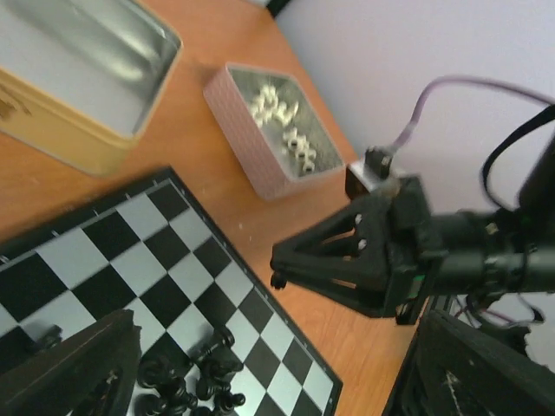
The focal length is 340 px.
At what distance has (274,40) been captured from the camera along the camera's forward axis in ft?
2.299

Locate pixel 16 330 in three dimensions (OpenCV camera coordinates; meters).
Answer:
(-0.143, 0.067, 0.186)

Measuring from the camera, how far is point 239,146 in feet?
1.378

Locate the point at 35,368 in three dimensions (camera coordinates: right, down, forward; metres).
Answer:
(-0.043, 0.029, 0.061)

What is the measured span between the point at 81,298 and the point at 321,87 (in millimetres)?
724

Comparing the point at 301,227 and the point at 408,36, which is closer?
the point at 301,227

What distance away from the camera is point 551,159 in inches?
6.63

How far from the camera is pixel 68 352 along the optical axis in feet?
0.221

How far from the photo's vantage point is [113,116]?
1.056ft

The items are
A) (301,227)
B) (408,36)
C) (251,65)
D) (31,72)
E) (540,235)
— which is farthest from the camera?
(408,36)

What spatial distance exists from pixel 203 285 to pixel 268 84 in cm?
35.4

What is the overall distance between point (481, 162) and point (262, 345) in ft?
1.945

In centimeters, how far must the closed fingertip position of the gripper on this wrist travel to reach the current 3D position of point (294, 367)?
24.5

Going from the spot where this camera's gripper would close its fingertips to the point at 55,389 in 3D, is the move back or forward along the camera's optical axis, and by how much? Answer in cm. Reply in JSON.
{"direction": "back", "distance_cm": 3.3}

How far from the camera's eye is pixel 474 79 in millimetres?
638

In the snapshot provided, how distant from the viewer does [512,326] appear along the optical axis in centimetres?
41.2

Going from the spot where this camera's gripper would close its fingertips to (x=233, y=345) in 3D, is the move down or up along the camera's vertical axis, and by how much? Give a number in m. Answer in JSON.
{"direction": "down", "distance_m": 0.077}

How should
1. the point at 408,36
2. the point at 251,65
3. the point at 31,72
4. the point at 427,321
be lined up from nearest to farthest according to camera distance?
the point at 427,321
the point at 31,72
the point at 251,65
the point at 408,36

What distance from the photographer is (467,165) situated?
0.676m

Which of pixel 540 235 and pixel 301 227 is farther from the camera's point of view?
pixel 301 227

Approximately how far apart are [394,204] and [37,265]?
225 millimetres

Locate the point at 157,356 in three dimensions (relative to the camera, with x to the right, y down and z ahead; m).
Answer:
(-0.081, 0.101, 0.231)

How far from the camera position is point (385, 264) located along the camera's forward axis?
7.95 inches

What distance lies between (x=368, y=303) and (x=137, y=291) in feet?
0.535

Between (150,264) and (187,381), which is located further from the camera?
(150,264)

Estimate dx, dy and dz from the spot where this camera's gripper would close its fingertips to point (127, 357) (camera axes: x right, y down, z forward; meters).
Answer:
(-0.041, 0.005, -0.005)

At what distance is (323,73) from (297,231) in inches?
19.91
